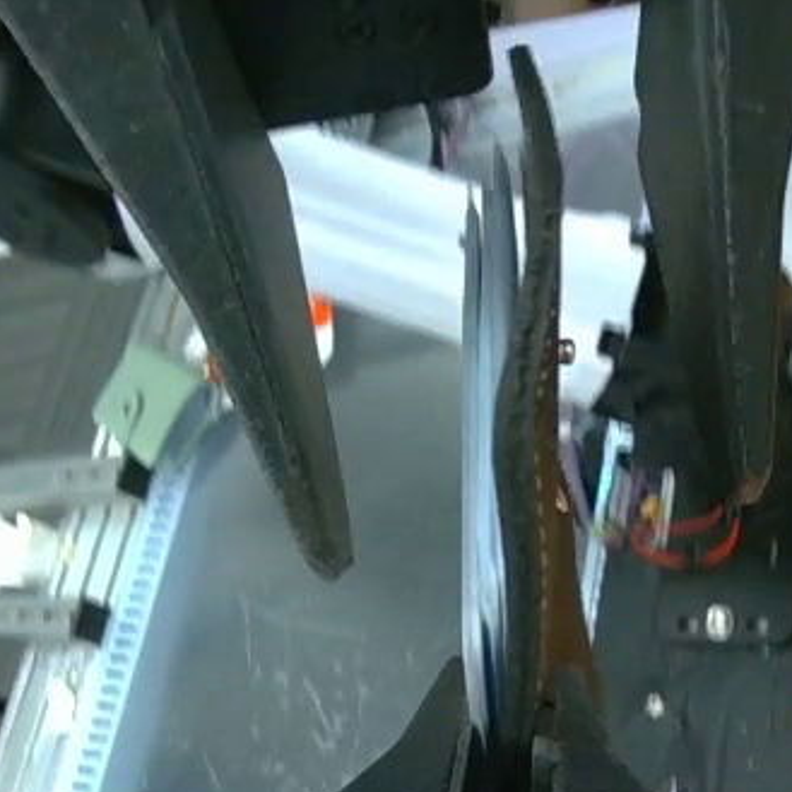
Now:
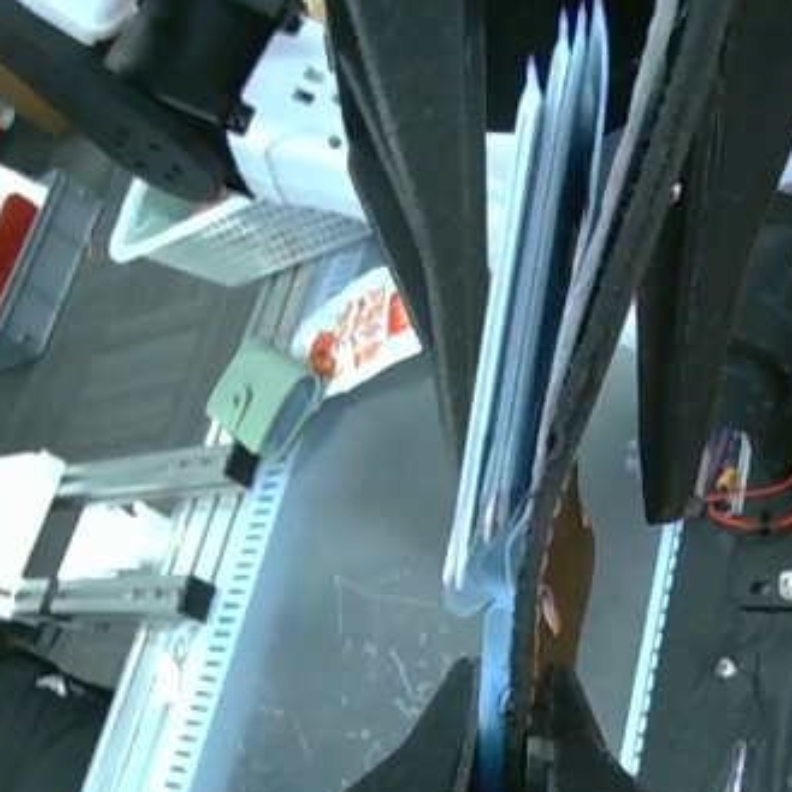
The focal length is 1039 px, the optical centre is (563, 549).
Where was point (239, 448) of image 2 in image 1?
[131, 460]
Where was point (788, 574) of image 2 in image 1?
[715, 610]
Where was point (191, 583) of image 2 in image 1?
[84, 605]
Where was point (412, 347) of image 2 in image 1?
[326, 347]
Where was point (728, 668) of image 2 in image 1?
[656, 705]
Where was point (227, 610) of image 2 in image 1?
[124, 633]
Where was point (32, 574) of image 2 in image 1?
out of view
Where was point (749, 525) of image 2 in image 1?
[675, 560]
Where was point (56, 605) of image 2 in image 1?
out of view
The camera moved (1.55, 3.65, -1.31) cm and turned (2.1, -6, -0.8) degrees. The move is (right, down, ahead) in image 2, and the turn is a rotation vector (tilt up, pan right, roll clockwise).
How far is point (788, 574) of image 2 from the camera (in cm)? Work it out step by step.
In image 1: (715, 610)
Lens distortion: small
Corrected for the turn = (715, 610) rotated by (-2.1, 6, 0.8) degrees = (828, 653)
Parallax in y = 653 - 574 = 79 px
Pixels from centre = 653 - 549 = 104 px
Depth = (focal length * move down - pixels from centre * move ahead) / parallax = (1039 * 3.65 - 104 * (-1.31)) / 79 = (3792.35 - (-136.24)) / 79 = 3928.59 / 79 = 49.7 cm
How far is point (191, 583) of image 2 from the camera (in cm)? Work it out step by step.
In image 1: (84, 605)
Lens distortion: small
Corrected for the turn = (84, 605) rotated by (-2.1, 6, 0.8) degrees = (208, 635)
Parallax in y = 635 - 583 = 52 px
Pixels from centre = 635 - 549 = 86 px
Depth = (focal length * move down - pixels from centre * move ahead) / parallax = (1039 * 3.65 - 86 * (-1.31)) / 52 = (3792.35 - (-112.66)) / 52 = 3905.01 / 52 = 75.1 cm
